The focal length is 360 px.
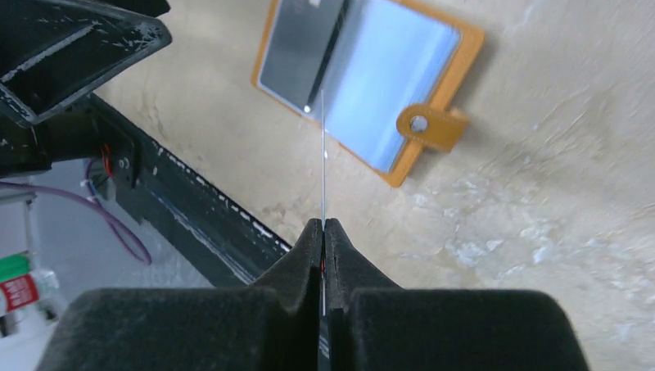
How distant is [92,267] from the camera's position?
0.609m

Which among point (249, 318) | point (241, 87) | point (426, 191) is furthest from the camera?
point (241, 87)

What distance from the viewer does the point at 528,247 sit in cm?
20.9

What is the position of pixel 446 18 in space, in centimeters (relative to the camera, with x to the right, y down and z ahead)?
(6.7, -9.4, 19.9)

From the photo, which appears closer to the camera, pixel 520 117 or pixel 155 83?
pixel 520 117

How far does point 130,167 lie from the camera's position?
44.0cm

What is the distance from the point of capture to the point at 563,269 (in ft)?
0.659

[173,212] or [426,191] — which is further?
[173,212]

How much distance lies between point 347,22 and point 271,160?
0.441ft

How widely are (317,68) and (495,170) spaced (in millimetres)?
136

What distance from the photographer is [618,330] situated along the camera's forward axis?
0.192 metres

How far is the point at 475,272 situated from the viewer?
231mm

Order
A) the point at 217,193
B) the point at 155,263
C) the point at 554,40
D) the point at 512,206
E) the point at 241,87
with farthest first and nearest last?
the point at 155,263
the point at 217,193
the point at 241,87
the point at 512,206
the point at 554,40

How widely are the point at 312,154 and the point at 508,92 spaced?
0.482 ft

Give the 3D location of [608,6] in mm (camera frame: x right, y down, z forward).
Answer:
(131, -84, 164)

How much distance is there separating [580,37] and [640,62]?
2.8cm

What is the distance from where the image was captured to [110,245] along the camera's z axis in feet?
1.785

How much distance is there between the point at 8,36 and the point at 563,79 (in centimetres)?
27.1

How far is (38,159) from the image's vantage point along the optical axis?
399 millimetres

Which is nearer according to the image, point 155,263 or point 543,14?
point 543,14

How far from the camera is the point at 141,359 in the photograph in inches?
1.18

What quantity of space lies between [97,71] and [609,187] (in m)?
0.274

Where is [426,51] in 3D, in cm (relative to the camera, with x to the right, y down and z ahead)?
(5.6, -7.6, 20.1)
